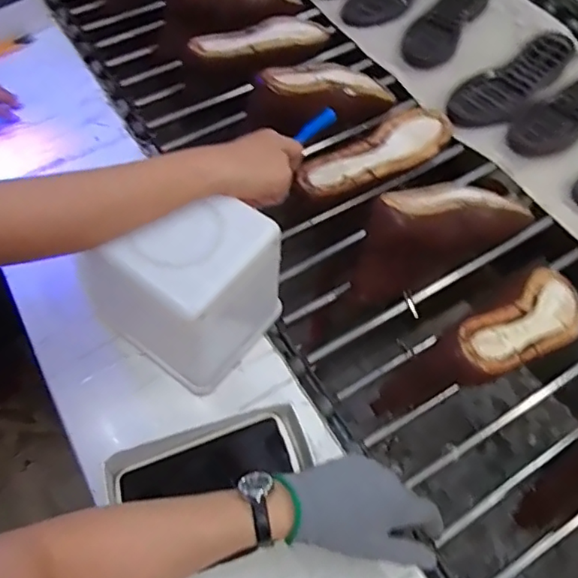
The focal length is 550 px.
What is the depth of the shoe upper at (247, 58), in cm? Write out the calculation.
Opposite edges: (186, 69), (329, 33)
Actual span ≈ 23.8 cm
Apparent span = √((329 − 186)² + (69 − 33)²) = 147 px
Depth = focal length × actual span / apparent span = 550 × 23.8 / 147 = 89.0 cm
